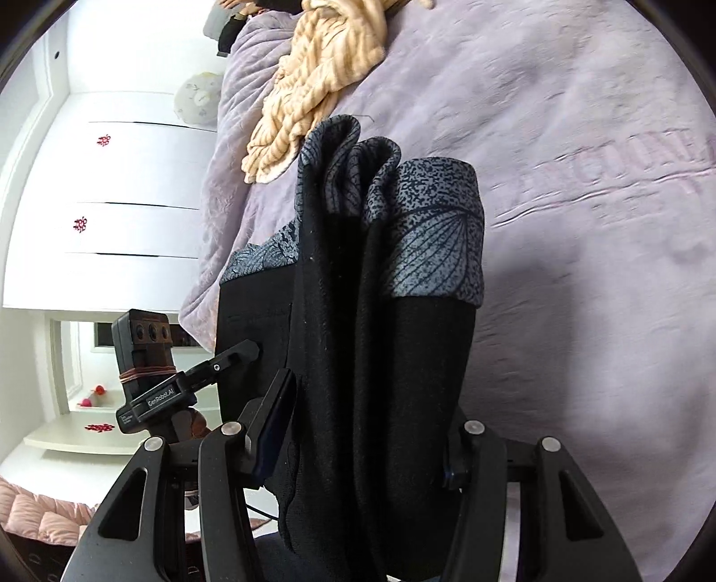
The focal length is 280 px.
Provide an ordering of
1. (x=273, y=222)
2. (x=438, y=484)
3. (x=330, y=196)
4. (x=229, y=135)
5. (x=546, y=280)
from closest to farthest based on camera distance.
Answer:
(x=438, y=484) → (x=330, y=196) → (x=546, y=280) → (x=273, y=222) → (x=229, y=135)

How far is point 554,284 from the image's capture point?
14.9 cm

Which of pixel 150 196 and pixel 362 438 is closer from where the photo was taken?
pixel 362 438

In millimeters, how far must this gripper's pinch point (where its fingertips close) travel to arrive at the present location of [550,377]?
130

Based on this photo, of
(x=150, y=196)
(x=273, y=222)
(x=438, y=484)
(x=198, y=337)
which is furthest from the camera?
(x=150, y=196)

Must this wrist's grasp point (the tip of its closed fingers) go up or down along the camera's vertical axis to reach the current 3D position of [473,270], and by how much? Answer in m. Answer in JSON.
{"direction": "up", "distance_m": 0.047}

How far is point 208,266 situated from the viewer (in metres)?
0.817

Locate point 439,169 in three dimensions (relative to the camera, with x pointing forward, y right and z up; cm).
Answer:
(8.4, 3.1, 4.7)

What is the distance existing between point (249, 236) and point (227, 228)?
0.131 meters

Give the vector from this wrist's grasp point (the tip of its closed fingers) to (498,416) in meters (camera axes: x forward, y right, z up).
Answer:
(0.038, 0.105, -0.044)

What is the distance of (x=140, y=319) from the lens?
0.758 ft

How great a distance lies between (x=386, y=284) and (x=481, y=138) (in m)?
0.201

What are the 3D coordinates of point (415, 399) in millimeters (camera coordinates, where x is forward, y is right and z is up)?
(76, 19, -28)

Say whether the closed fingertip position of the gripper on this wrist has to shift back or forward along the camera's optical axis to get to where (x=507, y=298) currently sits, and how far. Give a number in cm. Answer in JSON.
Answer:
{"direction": "forward", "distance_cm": 5.1}

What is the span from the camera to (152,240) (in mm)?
1535

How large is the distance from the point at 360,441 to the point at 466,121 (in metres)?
0.255

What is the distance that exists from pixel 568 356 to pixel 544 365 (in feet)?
0.064

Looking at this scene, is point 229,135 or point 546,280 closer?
point 546,280

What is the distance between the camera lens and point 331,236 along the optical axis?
0.093 metres

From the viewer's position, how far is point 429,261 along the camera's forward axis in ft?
0.265

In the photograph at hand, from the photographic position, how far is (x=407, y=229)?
0.084 metres

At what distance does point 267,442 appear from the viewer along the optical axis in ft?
0.247

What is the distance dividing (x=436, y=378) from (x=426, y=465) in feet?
0.090

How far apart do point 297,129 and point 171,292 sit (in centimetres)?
167.2

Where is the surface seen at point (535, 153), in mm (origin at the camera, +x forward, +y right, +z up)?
(154, 142, 117)

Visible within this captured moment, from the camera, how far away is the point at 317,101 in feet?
1.307

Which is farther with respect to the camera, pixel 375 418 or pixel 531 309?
pixel 531 309
